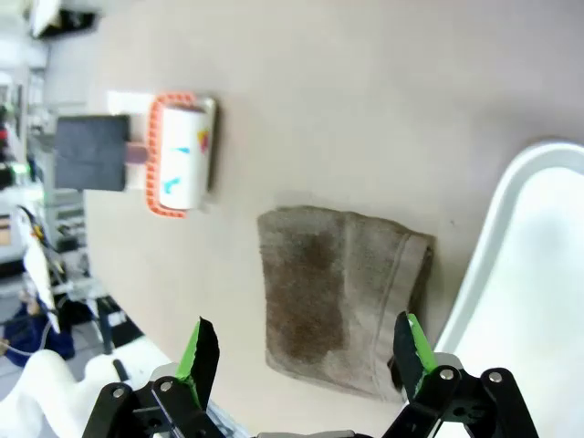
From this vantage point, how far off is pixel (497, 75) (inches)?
Somewhere near 7.0 inches.

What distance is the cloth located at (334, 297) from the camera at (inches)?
Its depth is about 10.7 inches.

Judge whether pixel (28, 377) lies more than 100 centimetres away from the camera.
no

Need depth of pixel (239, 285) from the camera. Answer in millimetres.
Roughly 375 millimetres.

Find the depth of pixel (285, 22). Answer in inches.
About 10.7 inches.

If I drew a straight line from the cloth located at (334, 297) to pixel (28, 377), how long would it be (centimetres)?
Around 72.0 centimetres, point to point.

